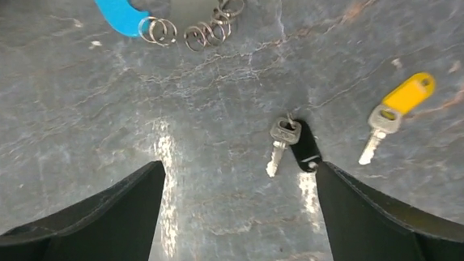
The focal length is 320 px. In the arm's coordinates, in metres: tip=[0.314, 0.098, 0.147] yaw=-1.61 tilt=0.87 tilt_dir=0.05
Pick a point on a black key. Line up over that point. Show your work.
Black key: at (298, 147)
Where the gripper would land: (257, 147)
Error right in the picture ≈ 0.035 m
Error up in the picture ≈ -0.001 m
Picture right, in the arm's axes = (cos(yaw), sin(yaw)) = (cos(-1.61), sin(-1.61)) = (-0.039, -0.999)
Picture up, in the arm's axes = (-sin(yaw), cos(yaw)) = (0.999, -0.039)
Move = error right × picture right + error up × picture up = 0.035 × (-0.039, -0.999) + (-0.001) × (0.999, -0.039) = (-0.002, -0.035) m
Target = tip + move = (0.314, 0.098) + (-0.002, -0.035) = (0.312, 0.063) m
Length of the move = √((-0.002)² + (-0.035)²) = 0.035 m
Lined up to begin with (within 0.02 m)? 0.035 ≥ 0.02, so no
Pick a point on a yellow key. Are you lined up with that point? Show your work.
Yellow key: at (399, 103)
Where the gripper would land: (257, 147)
Error right in the picture ≈ 0.120 m
Error up in the picture ≈ 0.036 m
Picture right, in the arm's axes = (cos(yaw), sin(yaw)) = (cos(-1.61), sin(-1.61)) = (-0.039, -0.999)
Picture up, in the arm's axes = (-sin(yaw), cos(yaw)) = (0.999, -0.039)
Move = error right × picture right + error up × picture up = 0.120 × (-0.039, -0.999) + 0.036 × (0.999, -0.039) = (0.031, -0.121) m
Target = tip + move = (0.314, 0.098) + (0.031, -0.121) = (0.345, -0.023) m
Length of the move = √(0.031² + (-0.121)²) = 0.125 m
Lined up (within 0.02 m)? 0.125 ≥ 0.02, so no
